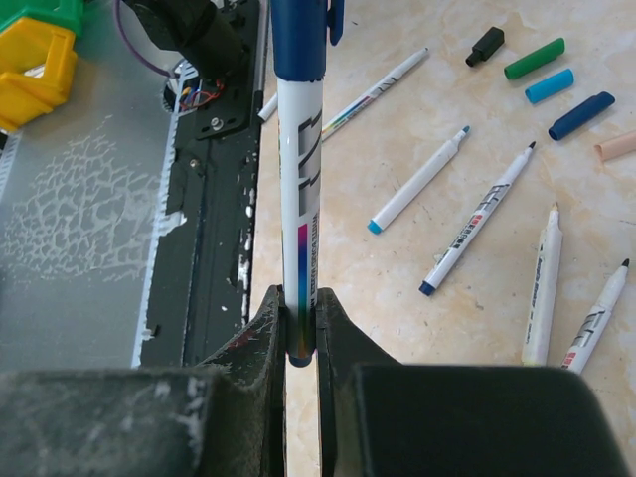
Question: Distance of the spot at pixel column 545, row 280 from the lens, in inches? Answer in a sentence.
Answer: The camera sees the spot at pixel column 545, row 280 at a depth of 9.5 in.

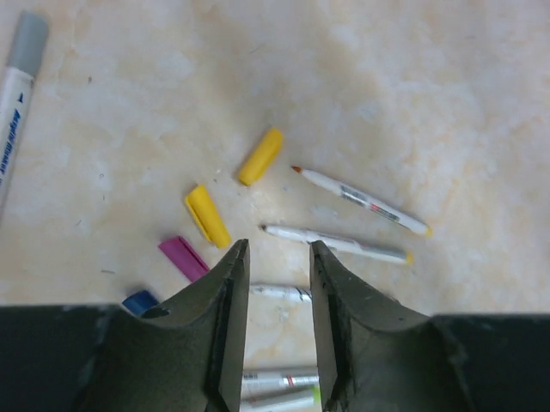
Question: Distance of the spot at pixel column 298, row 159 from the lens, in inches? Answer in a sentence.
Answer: The camera sees the spot at pixel column 298, row 159 at a depth of 9.5 in.

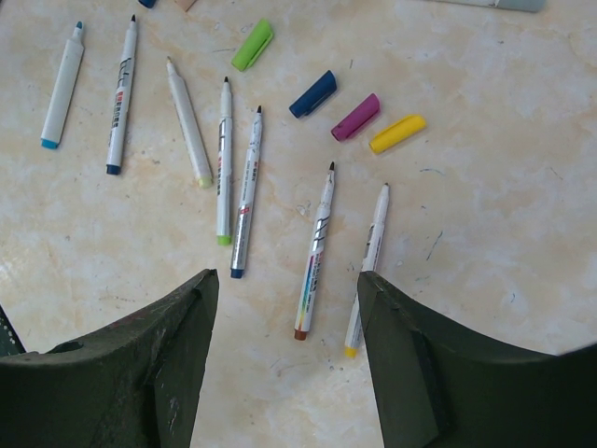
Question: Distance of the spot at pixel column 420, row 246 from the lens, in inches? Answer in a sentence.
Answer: The camera sees the spot at pixel column 420, row 246 at a depth of 10.7 in.

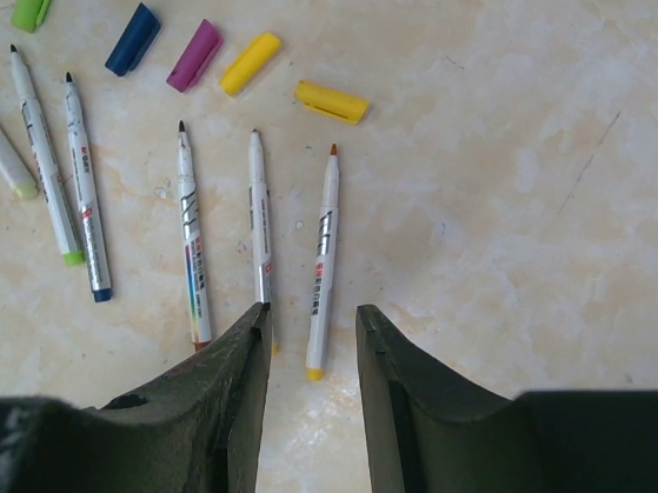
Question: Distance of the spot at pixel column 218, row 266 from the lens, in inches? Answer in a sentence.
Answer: The camera sees the spot at pixel column 218, row 266 at a depth of 10.7 in.

